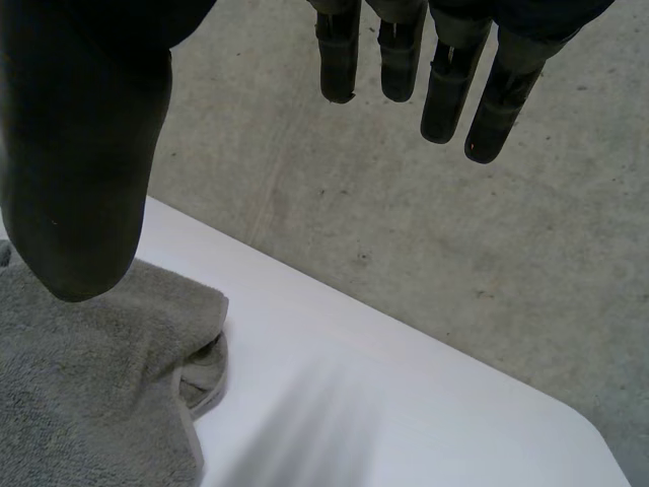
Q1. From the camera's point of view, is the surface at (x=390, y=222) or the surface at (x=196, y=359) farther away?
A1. the surface at (x=390, y=222)

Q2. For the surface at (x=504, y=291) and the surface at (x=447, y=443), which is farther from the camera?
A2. the surface at (x=504, y=291)

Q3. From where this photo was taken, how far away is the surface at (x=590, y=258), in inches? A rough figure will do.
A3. 24 in

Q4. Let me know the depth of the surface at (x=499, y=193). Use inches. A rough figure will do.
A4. 25 in

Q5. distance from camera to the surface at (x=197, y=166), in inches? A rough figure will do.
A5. 31 in

